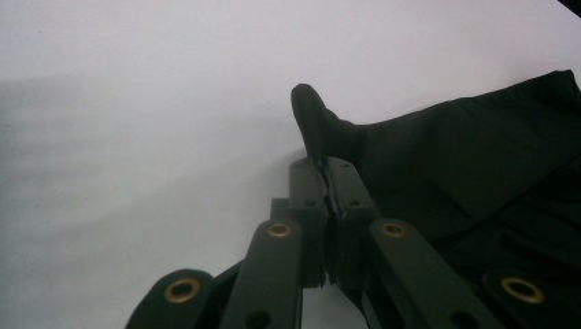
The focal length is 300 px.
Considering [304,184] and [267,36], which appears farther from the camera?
[267,36]

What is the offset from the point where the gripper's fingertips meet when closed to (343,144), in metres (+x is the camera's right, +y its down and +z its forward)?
(0.020, -0.019, 0.056)

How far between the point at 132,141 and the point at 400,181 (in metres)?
0.15

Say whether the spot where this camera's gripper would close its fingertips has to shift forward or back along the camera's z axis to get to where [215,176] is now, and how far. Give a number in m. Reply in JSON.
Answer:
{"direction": "forward", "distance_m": 0.043}

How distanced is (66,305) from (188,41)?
6.56 inches

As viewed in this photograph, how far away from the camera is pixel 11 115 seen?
14.8 centimetres

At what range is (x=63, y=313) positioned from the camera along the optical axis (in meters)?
0.11

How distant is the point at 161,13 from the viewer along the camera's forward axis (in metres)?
0.21

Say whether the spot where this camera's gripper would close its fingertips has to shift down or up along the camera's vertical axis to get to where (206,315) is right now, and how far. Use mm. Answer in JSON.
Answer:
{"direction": "down", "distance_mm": 20}

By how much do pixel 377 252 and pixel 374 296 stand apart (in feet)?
0.04

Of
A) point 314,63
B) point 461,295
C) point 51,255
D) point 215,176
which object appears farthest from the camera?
point 314,63

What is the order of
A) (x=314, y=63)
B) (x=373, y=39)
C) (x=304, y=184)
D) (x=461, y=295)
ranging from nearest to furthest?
(x=461, y=295) → (x=304, y=184) → (x=314, y=63) → (x=373, y=39)

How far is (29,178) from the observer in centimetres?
13.5

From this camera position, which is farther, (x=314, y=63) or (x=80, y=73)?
(x=314, y=63)

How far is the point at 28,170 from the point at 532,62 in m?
0.42

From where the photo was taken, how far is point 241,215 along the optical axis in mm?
149

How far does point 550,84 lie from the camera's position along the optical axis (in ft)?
0.84

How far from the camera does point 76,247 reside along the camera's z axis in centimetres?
12.4

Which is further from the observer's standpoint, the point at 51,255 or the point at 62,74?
the point at 62,74

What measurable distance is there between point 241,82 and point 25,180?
124mm

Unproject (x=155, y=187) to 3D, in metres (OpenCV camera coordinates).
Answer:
(-0.067, 0.011, 0.146)

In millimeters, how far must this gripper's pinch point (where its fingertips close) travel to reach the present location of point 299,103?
37

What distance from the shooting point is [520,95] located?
0.841 ft

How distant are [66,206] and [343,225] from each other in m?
0.13

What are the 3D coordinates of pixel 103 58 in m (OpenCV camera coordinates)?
(-0.114, -0.065, 0.180)

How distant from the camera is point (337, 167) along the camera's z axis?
106 mm

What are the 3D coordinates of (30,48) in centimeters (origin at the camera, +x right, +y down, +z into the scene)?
(-15.1, -6.7, 17.2)
